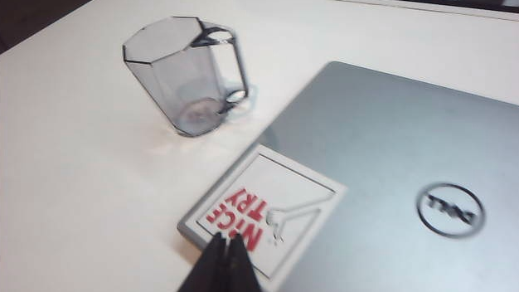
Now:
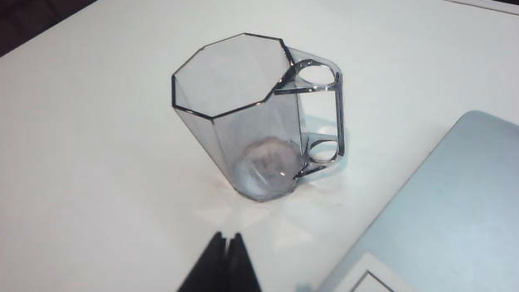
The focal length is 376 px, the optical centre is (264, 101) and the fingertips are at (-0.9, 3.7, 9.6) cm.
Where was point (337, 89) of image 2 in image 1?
[234, 43]
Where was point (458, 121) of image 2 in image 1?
[322, 68]
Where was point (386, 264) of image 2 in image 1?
[270, 148]
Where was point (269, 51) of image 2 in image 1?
[188, 24]
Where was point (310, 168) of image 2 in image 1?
[227, 107]
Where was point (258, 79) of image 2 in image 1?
[180, 40]
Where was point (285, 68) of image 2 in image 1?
[199, 32]
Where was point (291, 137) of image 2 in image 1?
[212, 88]
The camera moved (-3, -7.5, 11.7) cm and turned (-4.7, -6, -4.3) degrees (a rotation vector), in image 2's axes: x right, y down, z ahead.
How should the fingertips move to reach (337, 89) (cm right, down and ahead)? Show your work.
Match in image 1: (234, 43)
Lens distortion: small
Corrected for the turn = (234, 43) rotated by (4.7, 6, 4.3) degrees = (279, 10)
Shift in y = 10 − 89 = -79 px
Pixels from centre = 10 − 101 = -91 px
Depth = (focal length × move down − pixels from centre × move ahead) ÷ shift = (376 × (-7.5) − (-91) × 11.7) ÷ (-79) = (-2820 − (-1064.7)) ÷ (-79) = -1755.3 ÷ (-79) = 22.2 cm
Right of the camera = (x − centre x) × depth ÷ focal length = (337 − 264) × 22.2 ÷ 376 = 4.3 cm
Down from the camera = (y − centre y) × depth ÷ focal length = (89 − 101) × 22.2 ÷ 376 = -0.7 cm
From the fingertips = (right, down, depth) − fingertips = (4.3, -0.7, 22.2) − (-0.9, 3.7, 9.6) = (5.2, -4.4, 12.6) cm
Between the fingers? no
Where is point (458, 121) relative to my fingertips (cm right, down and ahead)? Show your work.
Match in image 1: (322, 68)
Lens distortion: small
Corrected for the turn = (322, 68) rotated by (4.7, 6, 4.3) degrees = (368, 42)
Shift in x = 368 − 458 = -90 px
Pixels from centre = 368 − 264 = 104 px
Depth = (focal length × move right − pixels from centre × move ahead) ÷ shift = (376 × (-3) − 104 × 11.7) ÷ (-90) = (-1128 − 1216.8) ÷ (-90) = -2344.8 ÷ (-90) = 26.1 cm
Right of the camera ≈ 13.3 cm
Down from the camera ≈ 1.4 cm
From the fingertips = (right, down, depth) − fingertips = (13.3, 1.4, 26.1) − (-0.9, 3.7, 9.6) = (14.2, -2.3, 16.5) cm
Between the fingers? no
